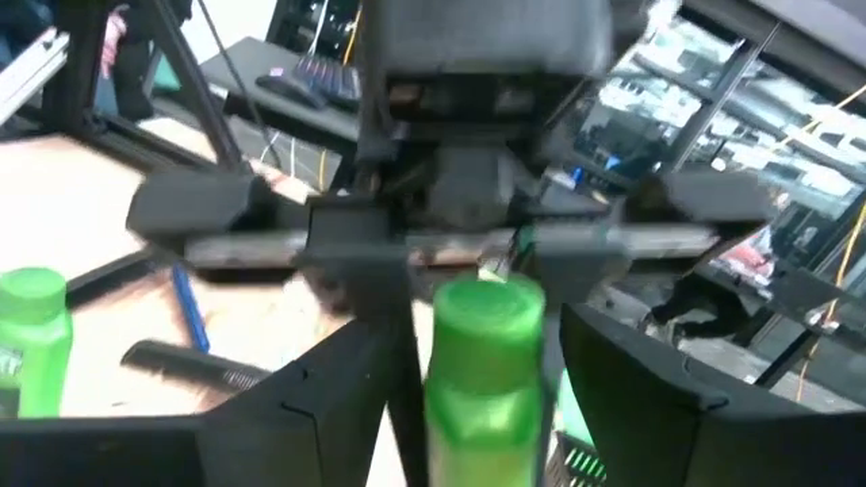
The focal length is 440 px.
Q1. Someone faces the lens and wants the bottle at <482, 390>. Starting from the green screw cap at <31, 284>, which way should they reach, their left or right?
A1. left

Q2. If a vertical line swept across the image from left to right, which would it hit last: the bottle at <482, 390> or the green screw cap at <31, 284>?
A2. the bottle

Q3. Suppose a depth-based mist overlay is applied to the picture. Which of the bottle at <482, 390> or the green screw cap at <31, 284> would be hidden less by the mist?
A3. the bottle

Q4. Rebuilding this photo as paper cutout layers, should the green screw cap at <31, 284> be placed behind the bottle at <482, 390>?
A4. yes

